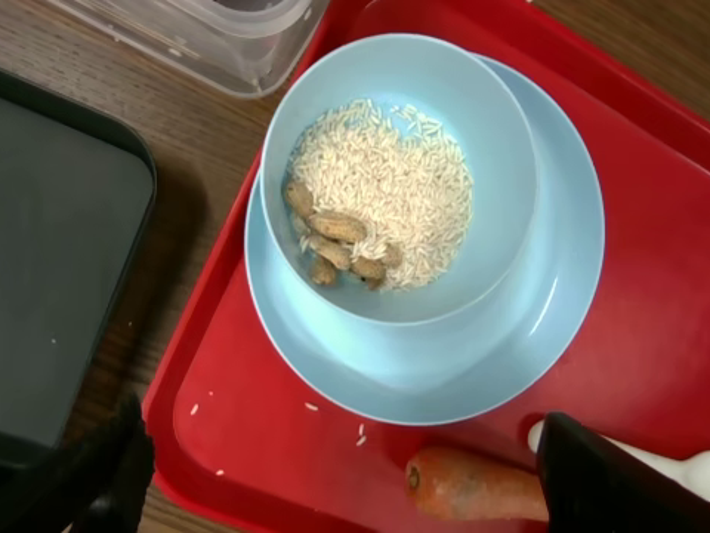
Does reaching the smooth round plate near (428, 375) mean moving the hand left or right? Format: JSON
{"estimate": "right"}
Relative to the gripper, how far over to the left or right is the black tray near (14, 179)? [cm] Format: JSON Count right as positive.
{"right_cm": -15.4}
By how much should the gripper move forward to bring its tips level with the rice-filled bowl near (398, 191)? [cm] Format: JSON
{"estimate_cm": 15.5}
